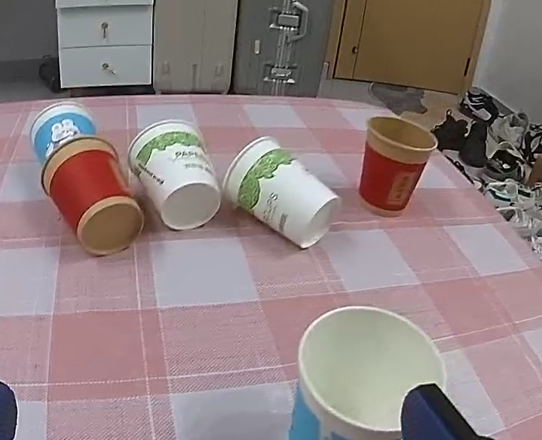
Q1. Is it the red cup at [394, 173] or pixel [48, 285] that's closer to the camera? Use a full sentence.
A1. Between the red cup at [394, 173] and pixel [48, 285], the lens is nearest to pixel [48, 285].

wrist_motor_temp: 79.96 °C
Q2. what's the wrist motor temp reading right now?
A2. 79.96 °C

Q3. For the blue cup at [62, 132] and pixel [329, 59], which is farther from the camera? Use a full sentence.
A3. Between the blue cup at [62, 132] and pixel [329, 59], the more distant from the lens is pixel [329, 59].

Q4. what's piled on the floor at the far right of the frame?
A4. It's a bunch of shoes.

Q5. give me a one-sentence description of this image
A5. Several paper cups, some upright and some tipped over, sit on a pink and white checked tablecloth, with shoes, drawers and a door in the background.

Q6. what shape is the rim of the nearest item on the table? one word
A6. Round

